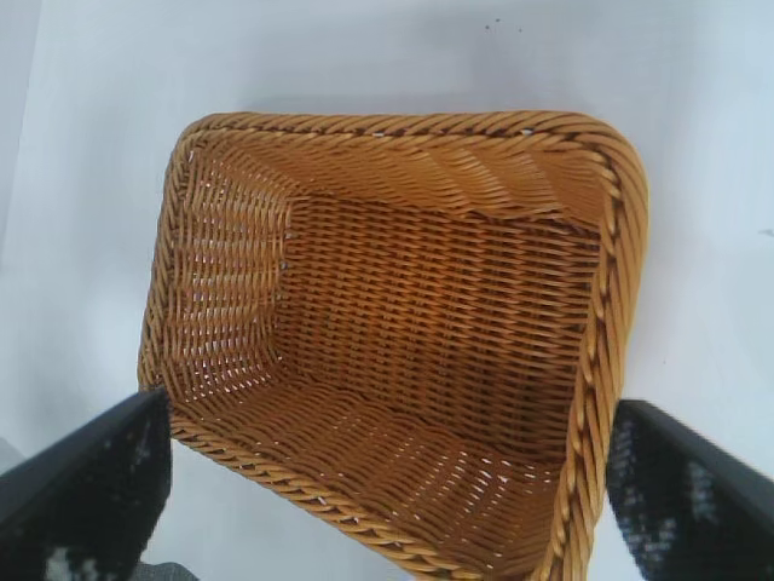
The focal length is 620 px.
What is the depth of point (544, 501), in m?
0.283
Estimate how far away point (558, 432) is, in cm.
30.2
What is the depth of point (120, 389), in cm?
51.2
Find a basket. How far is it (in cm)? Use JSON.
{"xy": [399, 125], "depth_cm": 27.3}
